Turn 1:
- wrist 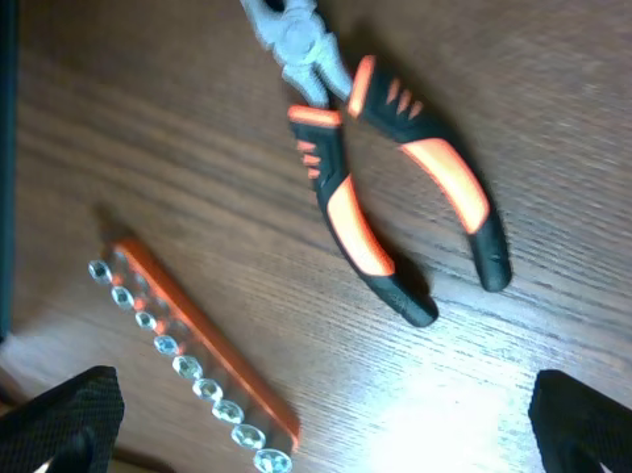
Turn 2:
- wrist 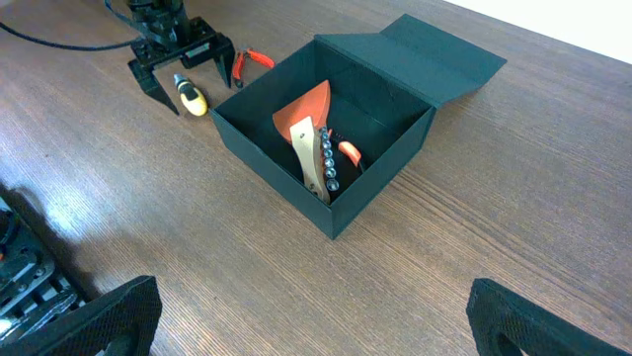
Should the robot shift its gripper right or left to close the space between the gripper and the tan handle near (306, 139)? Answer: Left.
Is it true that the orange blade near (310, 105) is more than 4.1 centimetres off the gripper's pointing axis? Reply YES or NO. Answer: NO.
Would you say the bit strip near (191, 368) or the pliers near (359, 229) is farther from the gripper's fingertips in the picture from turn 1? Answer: The bit strip.
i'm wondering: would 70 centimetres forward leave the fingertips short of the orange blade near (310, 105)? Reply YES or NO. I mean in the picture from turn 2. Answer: NO.
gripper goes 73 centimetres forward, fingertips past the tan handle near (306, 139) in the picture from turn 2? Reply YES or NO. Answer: YES.
